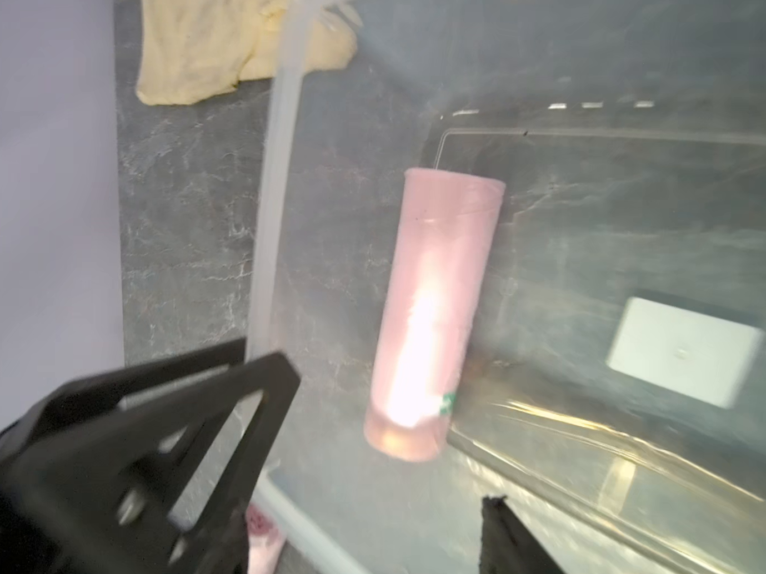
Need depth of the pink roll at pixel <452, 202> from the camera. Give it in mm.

144 mm.

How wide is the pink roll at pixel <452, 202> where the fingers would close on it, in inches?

1.5 in.

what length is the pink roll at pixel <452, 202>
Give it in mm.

118 mm.

